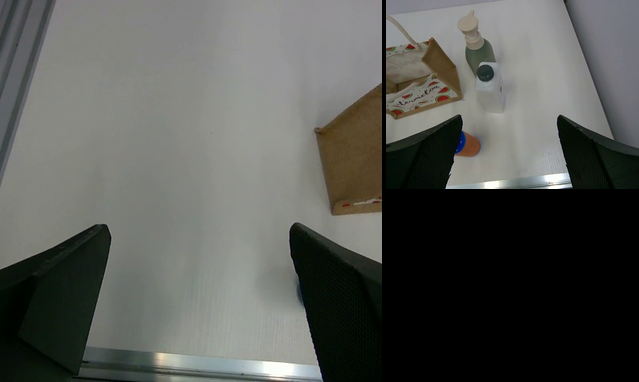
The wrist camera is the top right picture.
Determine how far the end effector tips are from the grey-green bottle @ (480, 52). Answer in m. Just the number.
0.302
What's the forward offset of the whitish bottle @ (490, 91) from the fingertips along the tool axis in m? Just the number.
0.141
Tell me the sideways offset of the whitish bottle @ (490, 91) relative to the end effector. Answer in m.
0.043 left
